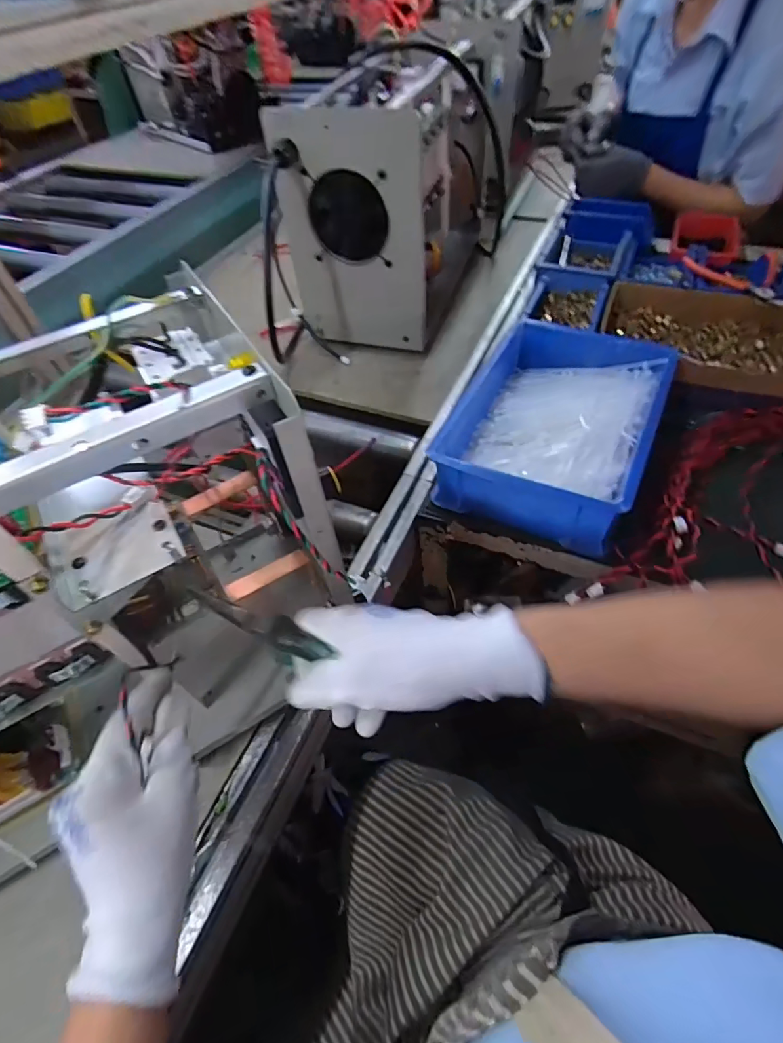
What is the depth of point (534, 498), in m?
0.55
